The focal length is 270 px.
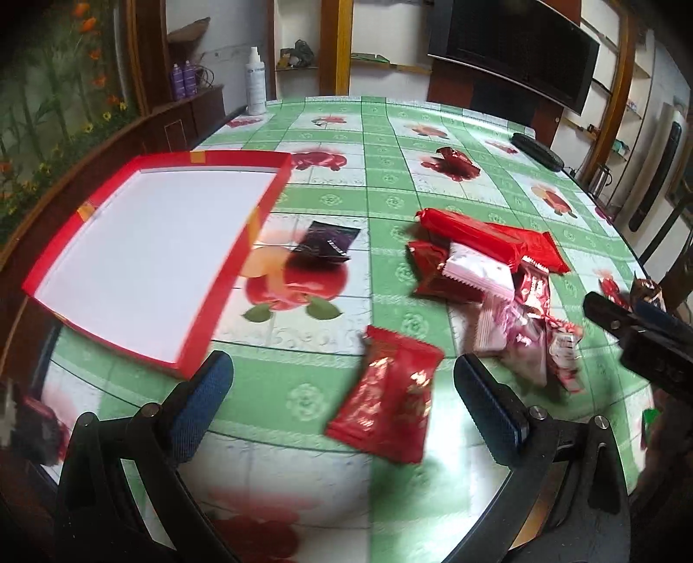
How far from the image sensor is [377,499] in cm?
10.7

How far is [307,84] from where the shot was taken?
3.980 feet

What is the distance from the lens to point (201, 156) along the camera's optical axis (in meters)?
0.29

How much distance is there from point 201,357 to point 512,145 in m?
0.73

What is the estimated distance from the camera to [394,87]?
1255 millimetres

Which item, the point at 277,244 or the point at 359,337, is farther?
the point at 277,244

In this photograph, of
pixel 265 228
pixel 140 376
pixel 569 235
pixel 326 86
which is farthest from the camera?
pixel 326 86

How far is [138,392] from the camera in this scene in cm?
13.1

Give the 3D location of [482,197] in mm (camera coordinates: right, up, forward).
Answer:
(180, 112, 300)

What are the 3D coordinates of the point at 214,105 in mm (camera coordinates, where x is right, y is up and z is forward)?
(-773, 1064, 1202)

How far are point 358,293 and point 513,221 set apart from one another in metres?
0.23

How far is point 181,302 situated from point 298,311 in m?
0.09

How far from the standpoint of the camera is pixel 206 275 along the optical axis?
7.45 inches

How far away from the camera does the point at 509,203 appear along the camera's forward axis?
30.0 cm

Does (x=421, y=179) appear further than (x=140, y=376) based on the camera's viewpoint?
Yes

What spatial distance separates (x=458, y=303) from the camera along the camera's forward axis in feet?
0.63

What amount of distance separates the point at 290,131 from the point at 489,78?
155.9 cm
